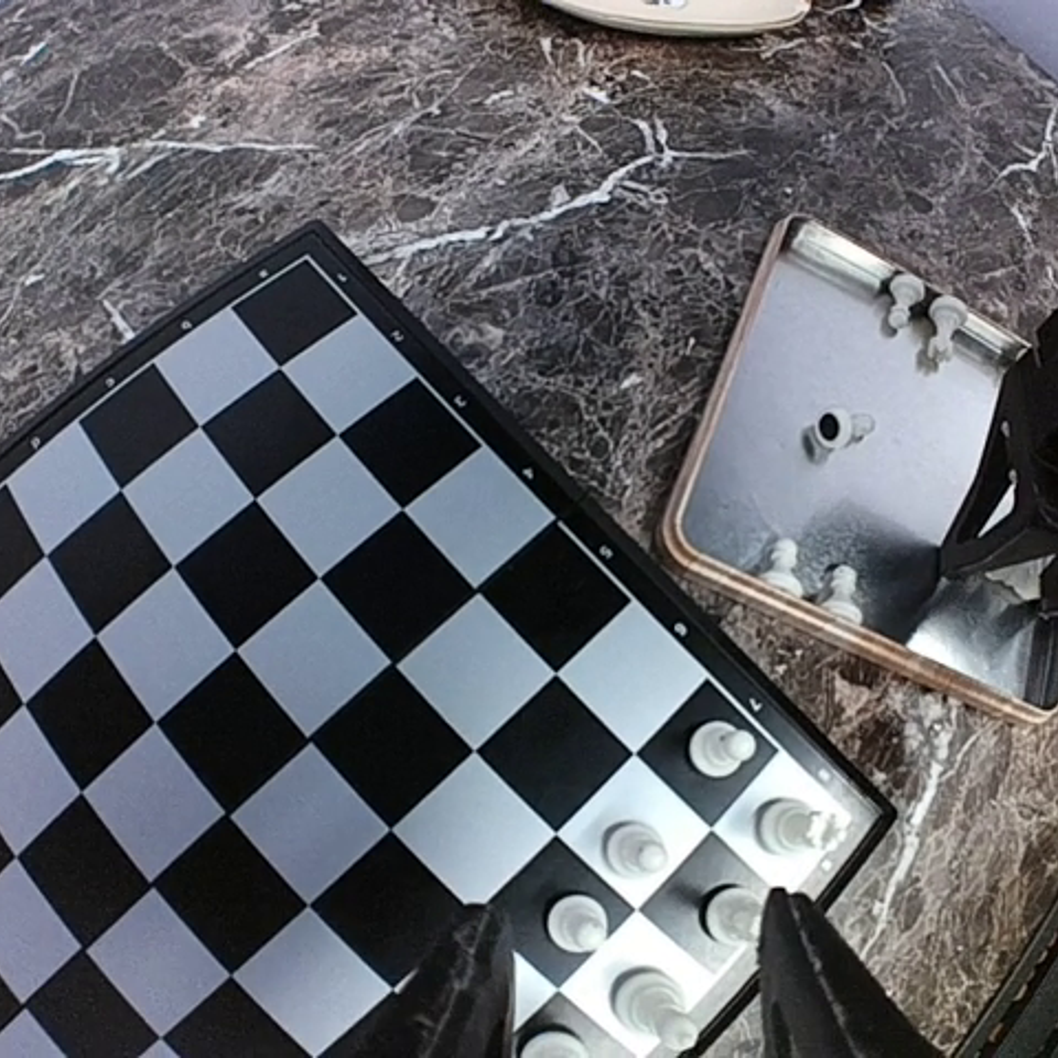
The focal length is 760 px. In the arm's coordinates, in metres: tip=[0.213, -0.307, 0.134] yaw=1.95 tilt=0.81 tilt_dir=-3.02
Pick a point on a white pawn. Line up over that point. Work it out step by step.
White pawn: pixel (719, 748)
Spot straight below the gripper: (534, 870)
Gap right in the picture: about 0.049 m
Gap up in the picture: about 0.033 m
Picture right, in the arm's axes = (cos(yaw), sin(yaw)) = (cos(1.95), sin(1.95)) = (-0.370, 0.929)
Picture up, in the arm's axes = (-sin(yaw), cos(yaw)) = (-0.929, -0.370)
Move = gap right * picture right + gap up * picture up = 0.049 * (-0.370, 0.929) + 0.033 * (-0.929, -0.370) = (-0.049, 0.033) m
New position = tip + move = (0.213, -0.307) + (-0.049, 0.033) = (0.164, -0.274) m
Distance to move = sqrt((-0.049)^2 + 0.033^2) = 0.059 m
Lined up before moving (within 0.02 m)? 0.059 >= 0.02, so no
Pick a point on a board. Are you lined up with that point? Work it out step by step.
Board: pixel (309, 673)
Spot straight below the gripper: (534, 870)
Gap right in the picture: about -0.063 m
Gap up in the picture: about 0.051 m
Picture right, in the arm's axes = (cos(yaw), sin(yaw)) = (cos(1.95), sin(1.95)) = (-0.370, 0.929)
Picture up, in the arm's axes = (-sin(yaw), cos(yaw)) = (-0.929, -0.370)
Move = gap right * picture right + gap up * picture up = -0.063 * (-0.370, 0.929) + 0.051 * (-0.929, -0.370) = (-0.024, -0.077) m
New position = tip + move = (0.213, -0.307) + (-0.024, -0.077) = (0.189, -0.384) m
Distance to move = sqrt((-0.024)^2 + (-0.077)^2) = 0.081 m
Lined up (within 0.02 m)? 0.081 >= 0.02, so no
